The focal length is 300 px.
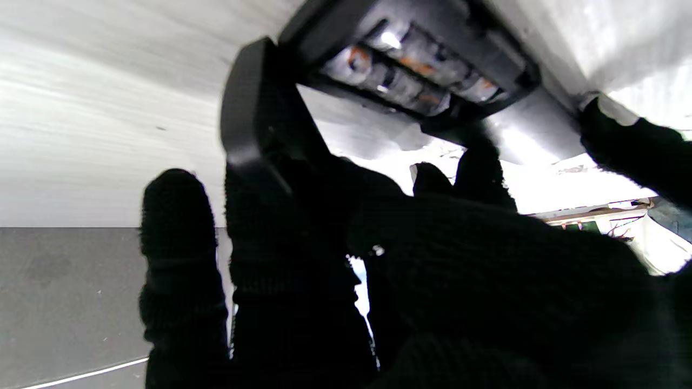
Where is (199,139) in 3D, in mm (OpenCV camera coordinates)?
(-57, -23, 119)

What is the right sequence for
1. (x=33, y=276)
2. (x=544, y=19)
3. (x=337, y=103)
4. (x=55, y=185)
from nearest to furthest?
(x=544, y=19) → (x=337, y=103) → (x=55, y=185) → (x=33, y=276)

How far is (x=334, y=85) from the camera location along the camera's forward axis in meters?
0.07

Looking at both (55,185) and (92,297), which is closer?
(55,185)

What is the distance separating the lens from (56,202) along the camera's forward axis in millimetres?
196

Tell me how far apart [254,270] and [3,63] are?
0.07 meters

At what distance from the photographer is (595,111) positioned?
0.11 meters

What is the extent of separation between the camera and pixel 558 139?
119mm

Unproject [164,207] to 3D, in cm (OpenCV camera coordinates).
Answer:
(-5.2, 0.3, 8.6)

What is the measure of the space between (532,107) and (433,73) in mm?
42

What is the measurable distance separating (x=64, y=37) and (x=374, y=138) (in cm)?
10.3

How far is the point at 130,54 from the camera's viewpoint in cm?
6.8

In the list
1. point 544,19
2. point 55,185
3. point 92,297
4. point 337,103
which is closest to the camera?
point 544,19

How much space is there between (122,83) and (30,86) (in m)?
0.02

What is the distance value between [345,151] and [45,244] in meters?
0.34

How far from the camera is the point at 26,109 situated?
0.09m

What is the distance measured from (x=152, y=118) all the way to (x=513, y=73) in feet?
0.36

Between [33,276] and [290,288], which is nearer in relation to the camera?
[290,288]

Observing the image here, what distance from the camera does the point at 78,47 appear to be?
0.06 metres

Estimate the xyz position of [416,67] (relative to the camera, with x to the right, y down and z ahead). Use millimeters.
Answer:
(16, -28, 64)

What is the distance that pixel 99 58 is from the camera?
0.07 meters

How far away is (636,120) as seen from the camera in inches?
4.01

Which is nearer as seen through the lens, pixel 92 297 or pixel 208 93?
pixel 208 93
